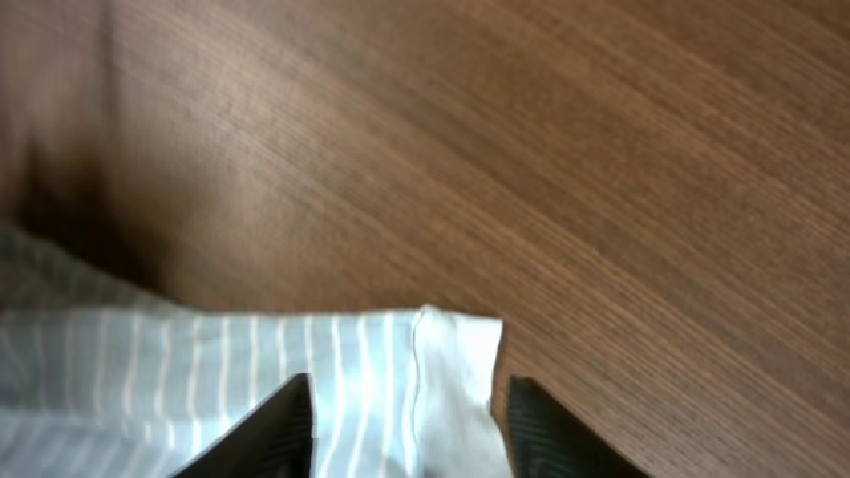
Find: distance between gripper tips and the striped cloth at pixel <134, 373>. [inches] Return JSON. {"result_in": 5.4}
